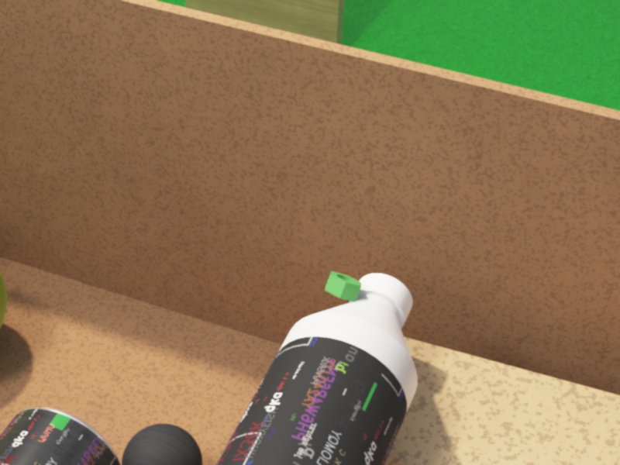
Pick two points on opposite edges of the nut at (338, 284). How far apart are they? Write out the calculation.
Physical size ≈ 1.6 cm
Opposite edges: (327, 280), (358, 292)
Apparent size = √((358 - 327)² + (292 - 280)²) = 33 px
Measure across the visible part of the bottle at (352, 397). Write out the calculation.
Physical size ≈ 6.5 cm
Opposite edges: (277, 355), (401, 424)
Apparent size = √((401 - 277)² + (424 - 355)²) = 142 px
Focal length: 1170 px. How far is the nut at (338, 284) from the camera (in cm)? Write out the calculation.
Depth = focal length · physical size / apparent size = 1170 · 1.6 / 33 = 56.7 cm
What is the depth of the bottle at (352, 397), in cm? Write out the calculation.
Depth = focal length · physical size / apparent size = 1170 · 6.5 / 142 = 53.6 cm
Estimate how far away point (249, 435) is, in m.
0.498
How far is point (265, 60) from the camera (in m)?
0.589
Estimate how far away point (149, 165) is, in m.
0.665
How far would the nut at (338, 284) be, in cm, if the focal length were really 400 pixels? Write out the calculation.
Depth = focal length · physical size / apparent size = 400 · 1.6 / 33 = 19.4 cm
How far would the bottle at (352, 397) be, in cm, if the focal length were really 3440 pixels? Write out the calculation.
Depth = focal length · physical size / apparent size = 3440 · 6.5 / 142 = 157.5 cm
